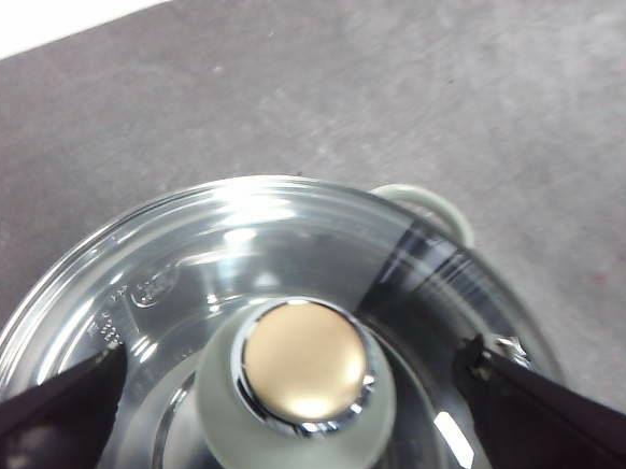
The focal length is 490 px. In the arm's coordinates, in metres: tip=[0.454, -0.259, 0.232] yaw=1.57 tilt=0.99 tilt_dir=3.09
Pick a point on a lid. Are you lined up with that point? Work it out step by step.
Lid: at (293, 314)
Spot straight below the gripper: (287, 390)
Gap right in the picture ≈ 0.001 m
Gap up in the picture ≈ 0.025 m
Picture right, in the arm's axes = (cos(yaw), sin(yaw)) = (cos(1.57), sin(1.57)) = (0.001, 1.000)
Picture up, in the arm's axes = (-sin(yaw), cos(yaw)) = (-1.000, 0.001)
Move = gap right × picture right + gap up × picture up = 0.001 × (0.001, 1.000) + 0.025 × (-1.000, 0.001) = (-0.025, 0.001) m
Target = tip + move = (0.454, -0.259) + (-0.025, 0.001) = (0.429, -0.258) m
Length of the move = √((-0.025)² + 0.001²) = 0.025 m
Lined up (within 0.02 m)? 0.025 ≥ 0.02, so no
